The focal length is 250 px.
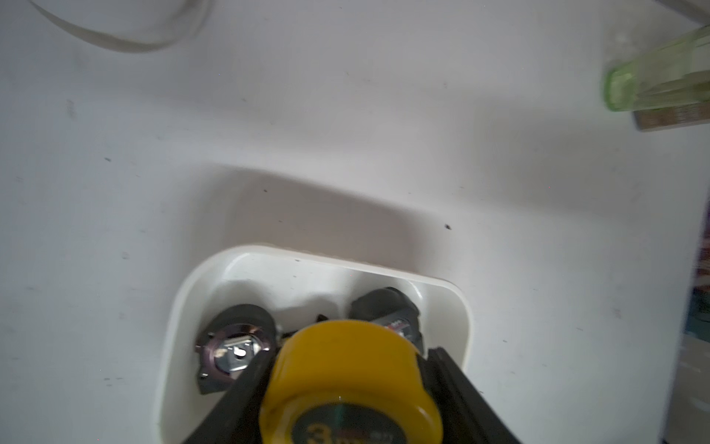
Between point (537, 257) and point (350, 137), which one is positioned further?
point (537, 257)

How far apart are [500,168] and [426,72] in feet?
0.462

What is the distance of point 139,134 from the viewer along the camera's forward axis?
20.1 centimetres

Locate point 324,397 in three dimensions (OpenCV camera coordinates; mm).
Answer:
(-7, 46, 68)

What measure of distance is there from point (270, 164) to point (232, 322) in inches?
5.17

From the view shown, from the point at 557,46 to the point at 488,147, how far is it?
15.5 cm

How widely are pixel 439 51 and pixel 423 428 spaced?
12.04 inches

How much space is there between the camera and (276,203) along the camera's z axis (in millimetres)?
236

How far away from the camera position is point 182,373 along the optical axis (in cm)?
19.2

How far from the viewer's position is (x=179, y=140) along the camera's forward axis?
209 millimetres

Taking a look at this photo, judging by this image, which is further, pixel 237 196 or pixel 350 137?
pixel 350 137

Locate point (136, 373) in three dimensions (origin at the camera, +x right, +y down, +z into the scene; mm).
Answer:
(-187, 127, 216)

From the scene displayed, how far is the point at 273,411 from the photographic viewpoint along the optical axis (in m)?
0.070

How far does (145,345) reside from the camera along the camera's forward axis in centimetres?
21.6

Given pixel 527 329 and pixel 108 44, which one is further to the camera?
pixel 527 329

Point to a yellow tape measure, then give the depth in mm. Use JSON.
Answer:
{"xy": [346, 369], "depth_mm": 70}

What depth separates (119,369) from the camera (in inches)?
8.36

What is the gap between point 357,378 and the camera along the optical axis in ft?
0.225
